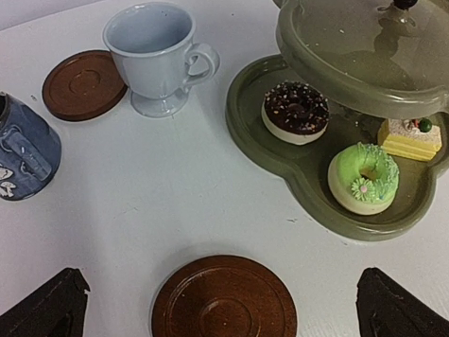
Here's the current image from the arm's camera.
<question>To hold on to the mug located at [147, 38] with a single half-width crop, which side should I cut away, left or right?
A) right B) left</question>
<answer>A</answer>
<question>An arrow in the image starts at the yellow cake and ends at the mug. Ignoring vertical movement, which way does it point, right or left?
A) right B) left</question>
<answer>B</answer>
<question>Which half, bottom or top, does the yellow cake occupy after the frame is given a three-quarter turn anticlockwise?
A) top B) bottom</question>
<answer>B</answer>
